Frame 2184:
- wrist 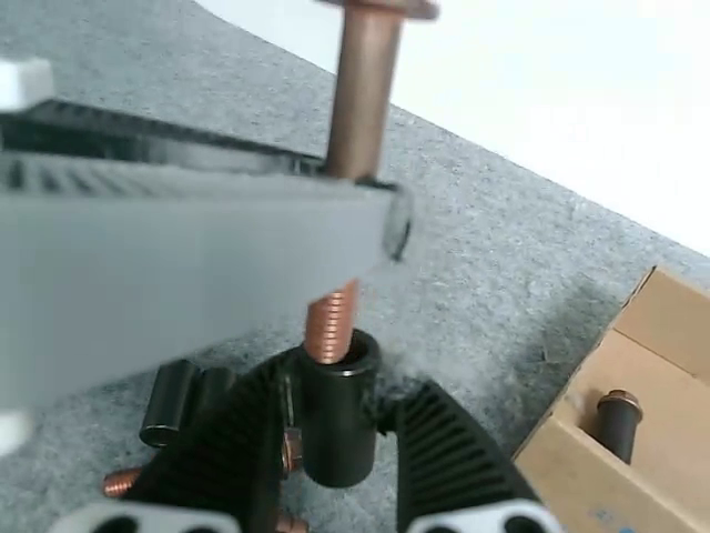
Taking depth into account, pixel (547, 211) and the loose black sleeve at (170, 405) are 33 cm apart.
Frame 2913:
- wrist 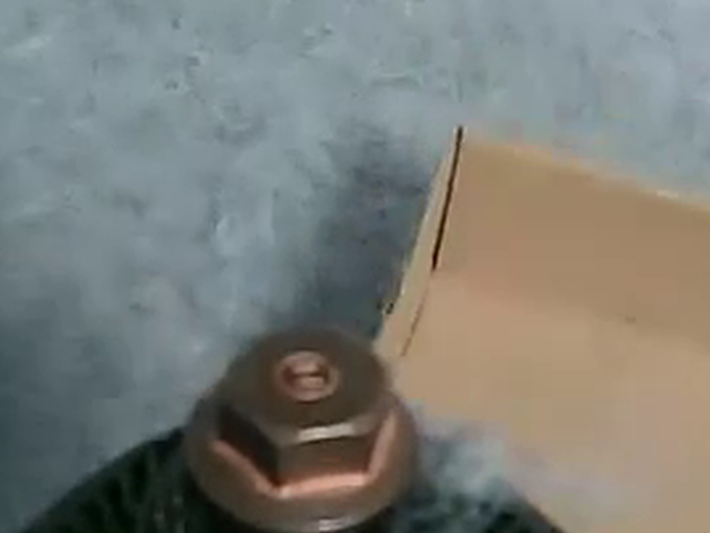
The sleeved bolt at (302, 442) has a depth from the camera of 10 cm.
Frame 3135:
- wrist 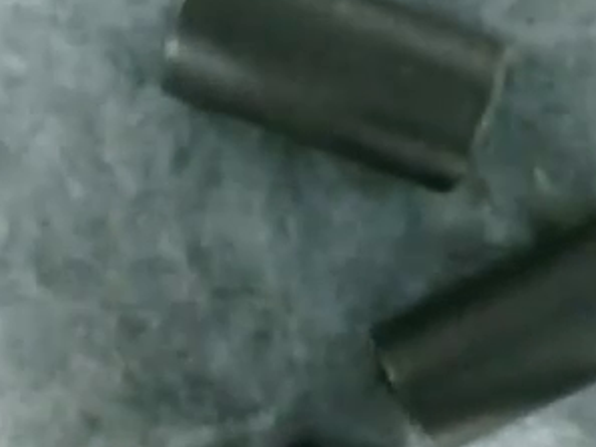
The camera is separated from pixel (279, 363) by 10 cm.
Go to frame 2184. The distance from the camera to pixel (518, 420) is 25 cm.
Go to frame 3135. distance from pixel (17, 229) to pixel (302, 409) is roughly 4 cm
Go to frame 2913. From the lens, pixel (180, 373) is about 28 cm away.
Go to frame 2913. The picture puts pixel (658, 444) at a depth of 27 cm.
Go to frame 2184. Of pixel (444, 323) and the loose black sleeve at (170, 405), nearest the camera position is the loose black sleeve at (170, 405).
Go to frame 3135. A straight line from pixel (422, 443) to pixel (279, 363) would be 2 cm long.
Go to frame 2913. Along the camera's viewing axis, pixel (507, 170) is 26 cm out.
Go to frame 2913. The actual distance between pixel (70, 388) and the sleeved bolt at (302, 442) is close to 18 cm.
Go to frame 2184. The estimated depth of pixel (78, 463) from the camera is 19 cm.
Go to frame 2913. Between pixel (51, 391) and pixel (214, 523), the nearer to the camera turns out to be pixel (214, 523).
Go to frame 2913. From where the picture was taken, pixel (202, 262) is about 30 cm away.
